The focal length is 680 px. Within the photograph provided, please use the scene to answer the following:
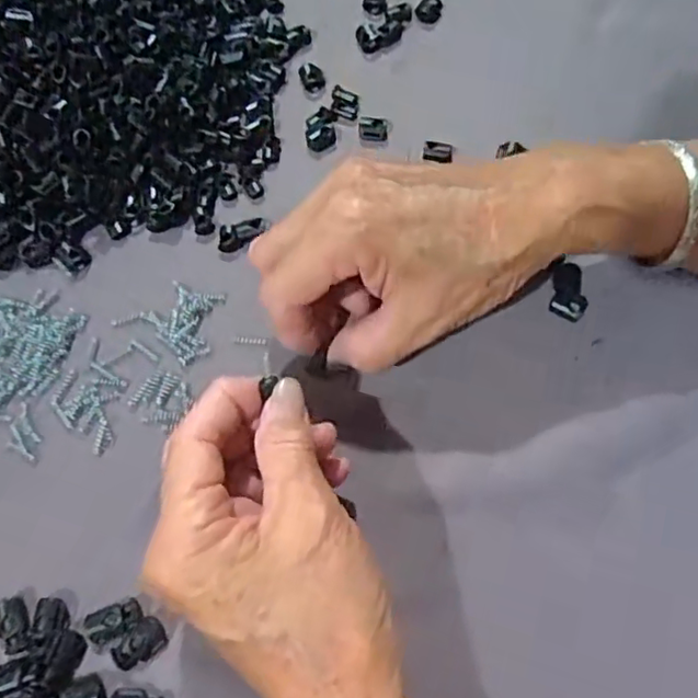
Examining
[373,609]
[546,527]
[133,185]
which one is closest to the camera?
[373,609]

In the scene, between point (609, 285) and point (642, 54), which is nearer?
point (609, 285)

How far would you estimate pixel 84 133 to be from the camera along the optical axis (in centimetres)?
33.3

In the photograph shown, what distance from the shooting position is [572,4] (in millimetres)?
439

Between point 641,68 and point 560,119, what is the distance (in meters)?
0.069

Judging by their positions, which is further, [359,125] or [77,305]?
[359,125]

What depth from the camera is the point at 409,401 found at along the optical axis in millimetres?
304

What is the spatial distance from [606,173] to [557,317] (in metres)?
0.079

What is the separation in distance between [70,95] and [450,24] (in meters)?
0.265

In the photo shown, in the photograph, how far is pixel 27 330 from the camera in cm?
31.5

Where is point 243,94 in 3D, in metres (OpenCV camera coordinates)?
(-0.057, -0.138, 0.367)

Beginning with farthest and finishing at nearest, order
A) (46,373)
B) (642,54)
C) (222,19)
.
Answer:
(642,54)
(222,19)
(46,373)

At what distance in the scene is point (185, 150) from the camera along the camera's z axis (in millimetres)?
347

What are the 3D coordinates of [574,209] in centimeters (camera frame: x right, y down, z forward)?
(8.4, -5.2, 25.4)

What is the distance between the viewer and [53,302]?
1.059 feet

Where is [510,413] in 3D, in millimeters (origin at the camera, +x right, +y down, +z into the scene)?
(73, 29, 306)

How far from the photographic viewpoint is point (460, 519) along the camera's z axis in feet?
0.921

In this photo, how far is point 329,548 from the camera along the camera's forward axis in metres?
0.215

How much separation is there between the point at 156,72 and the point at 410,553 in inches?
11.01

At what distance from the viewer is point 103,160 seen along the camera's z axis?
33.7 centimetres

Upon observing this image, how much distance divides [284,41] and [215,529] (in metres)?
0.287

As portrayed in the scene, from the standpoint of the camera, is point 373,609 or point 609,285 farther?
point 609,285

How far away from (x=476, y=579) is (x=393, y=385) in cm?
8.9
